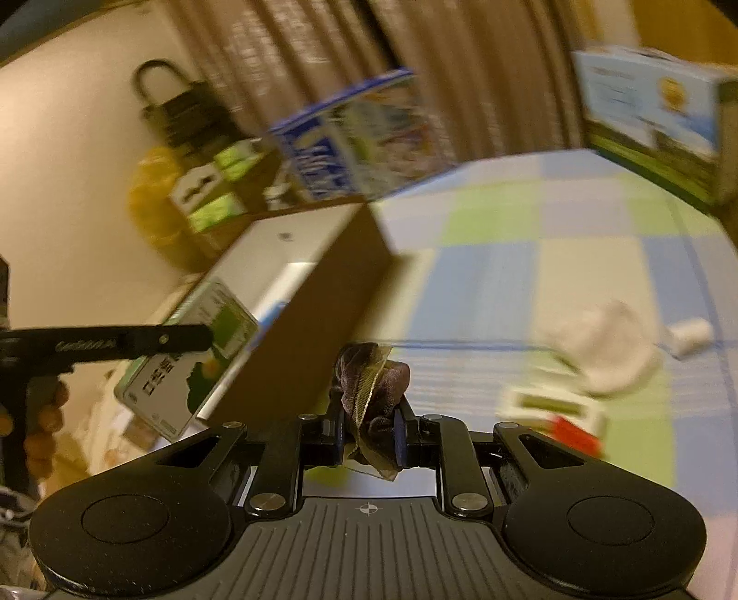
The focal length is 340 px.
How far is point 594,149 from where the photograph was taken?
0.475 metres

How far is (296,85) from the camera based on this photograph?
1.410m

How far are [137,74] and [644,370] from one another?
2266 millimetres

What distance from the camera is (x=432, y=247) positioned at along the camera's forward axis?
48.6 cm

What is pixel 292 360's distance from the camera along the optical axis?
1.116 ft

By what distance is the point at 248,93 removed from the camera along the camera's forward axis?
5.045 feet

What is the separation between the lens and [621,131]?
383mm

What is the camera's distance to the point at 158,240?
4.622 ft

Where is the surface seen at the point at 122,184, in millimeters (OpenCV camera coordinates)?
(-1226, -657, 1276)

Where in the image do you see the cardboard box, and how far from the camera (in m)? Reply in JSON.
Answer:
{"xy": [314, 294], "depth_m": 0.357}

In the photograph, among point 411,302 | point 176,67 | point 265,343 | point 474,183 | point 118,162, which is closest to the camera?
point 265,343

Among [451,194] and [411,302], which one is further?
[451,194]

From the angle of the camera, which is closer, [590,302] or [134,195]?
[590,302]

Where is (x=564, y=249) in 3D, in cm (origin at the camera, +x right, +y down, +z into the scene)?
(24.3, -8.6, 37.8)

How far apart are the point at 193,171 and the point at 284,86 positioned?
2.076 ft

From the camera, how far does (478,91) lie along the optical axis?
1155mm

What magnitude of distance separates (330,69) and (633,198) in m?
1.478

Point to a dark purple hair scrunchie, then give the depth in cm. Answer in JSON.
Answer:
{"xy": [374, 384], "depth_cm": 12.2}

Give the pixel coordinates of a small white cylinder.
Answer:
[691, 334]

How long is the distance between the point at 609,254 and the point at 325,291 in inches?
13.53
